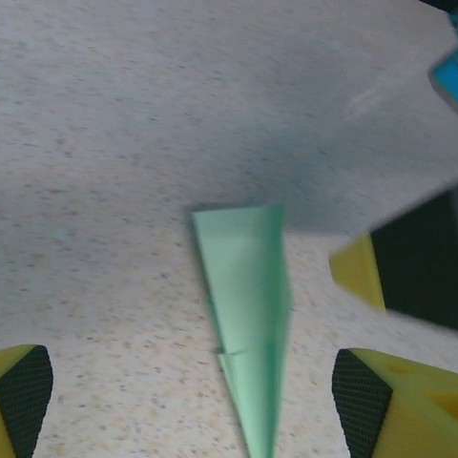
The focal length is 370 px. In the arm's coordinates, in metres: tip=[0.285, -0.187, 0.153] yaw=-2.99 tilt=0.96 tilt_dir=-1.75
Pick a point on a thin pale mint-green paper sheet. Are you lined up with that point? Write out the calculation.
Thin pale mint-green paper sheet: pixel (239, 239)
Going straight down, the gripper lands at: (86, 377)
Offset right in the picture ≈ 0.098 m
Offset up in the picture ≈ 0.098 m
Picture right, in the arm's axes = (cos(yaw), sin(yaw)) = (cos(-2.99), sin(-2.99)) = (-0.989, -0.151)
Picture up, in the arm's axes = (-sin(yaw), cos(yaw)) = (0.151, -0.989)
Move = offset right × picture right + offset up × picture up = 0.098 × (-0.989, -0.151) + 0.098 × (0.151, -0.989) = (-0.082, -0.112) m
Goal = tip + move = (0.285, -0.187) + (-0.082, -0.112) = (0.203, -0.299) m
Distance to move = √((-0.082)² + (-0.112)²) = 0.139 m
Lined up (within 0.02 m)? 0.139 ≥ 0.02, so no
